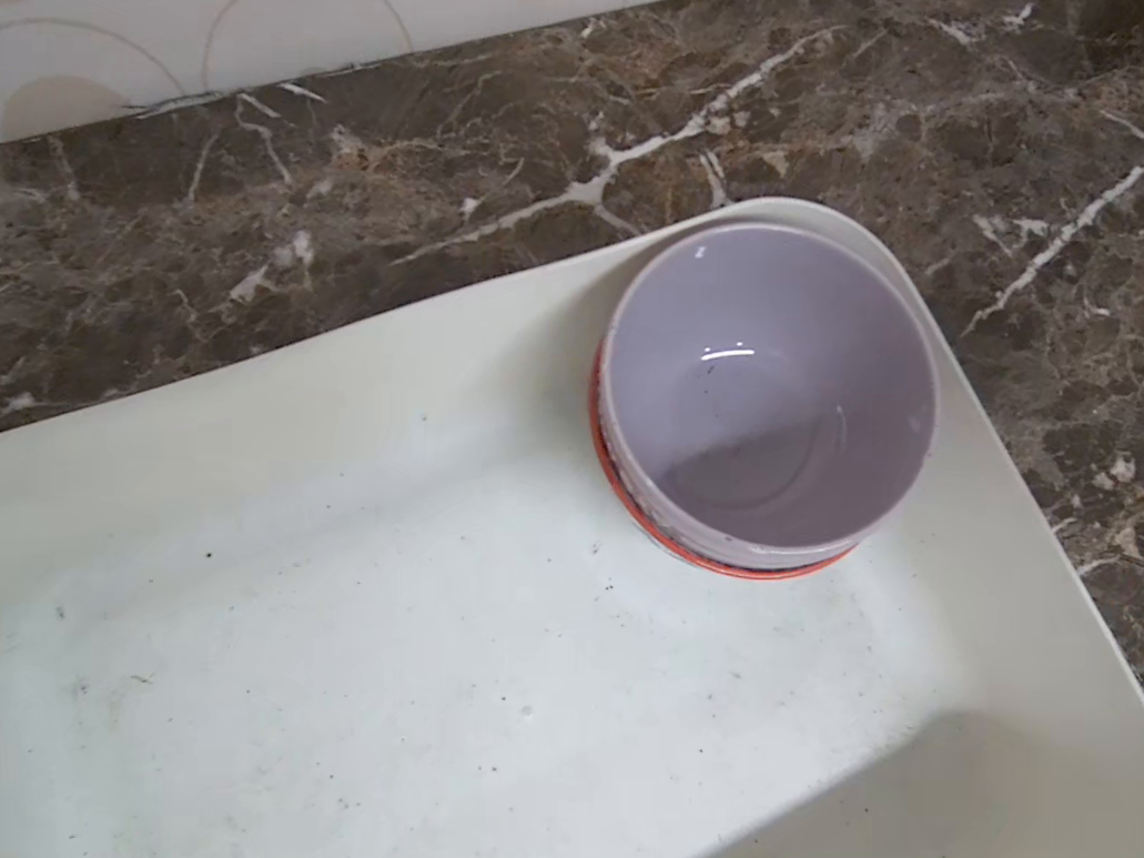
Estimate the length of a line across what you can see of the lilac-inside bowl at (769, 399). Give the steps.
True size ≈ 11.3 cm
Edge pixels: (649, 265), (874, 531)
Size in pixels = √((874 - 649)² + (531 - 265)²) = 348 px
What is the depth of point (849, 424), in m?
0.279
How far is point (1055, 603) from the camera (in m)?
0.259
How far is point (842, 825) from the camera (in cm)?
29.2
